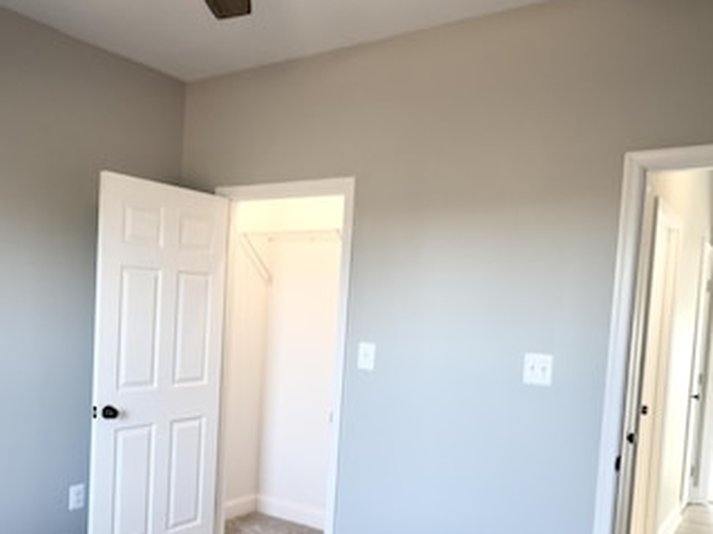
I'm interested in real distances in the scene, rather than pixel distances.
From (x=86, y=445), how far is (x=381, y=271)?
5.77 ft

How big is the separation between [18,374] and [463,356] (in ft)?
6.65

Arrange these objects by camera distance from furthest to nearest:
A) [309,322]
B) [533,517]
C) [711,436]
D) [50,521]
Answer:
1. [711,436]
2. [309,322]
3. [50,521]
4. [533,517]

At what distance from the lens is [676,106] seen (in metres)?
2.45

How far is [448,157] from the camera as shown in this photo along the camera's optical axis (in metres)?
2.90

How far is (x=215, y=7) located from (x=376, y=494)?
6.86 ft

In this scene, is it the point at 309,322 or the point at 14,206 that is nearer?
the point at 14,206

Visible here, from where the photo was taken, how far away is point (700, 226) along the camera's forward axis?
181 inches

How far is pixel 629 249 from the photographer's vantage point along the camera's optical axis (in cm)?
248

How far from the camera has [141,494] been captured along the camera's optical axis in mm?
3088

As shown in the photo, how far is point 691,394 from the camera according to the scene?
4857 millimetres

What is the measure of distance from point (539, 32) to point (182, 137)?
2004 millimetres

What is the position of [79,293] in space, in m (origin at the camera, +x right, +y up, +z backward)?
(-1.39, -0.14, -3.24)

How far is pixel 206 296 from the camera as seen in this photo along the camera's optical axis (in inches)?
136

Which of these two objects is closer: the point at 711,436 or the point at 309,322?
the point at 309,322

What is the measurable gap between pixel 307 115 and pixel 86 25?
1.07m

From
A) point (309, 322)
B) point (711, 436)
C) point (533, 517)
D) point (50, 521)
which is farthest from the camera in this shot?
point (711, 436)

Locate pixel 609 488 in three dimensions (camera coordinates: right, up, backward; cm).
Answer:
(93, -82, -242)

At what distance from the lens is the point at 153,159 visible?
363 centimetres

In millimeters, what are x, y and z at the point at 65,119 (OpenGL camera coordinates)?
(-1395, 689, -3202)

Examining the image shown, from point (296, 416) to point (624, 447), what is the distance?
220 centimetres

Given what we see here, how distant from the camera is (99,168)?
3349mm
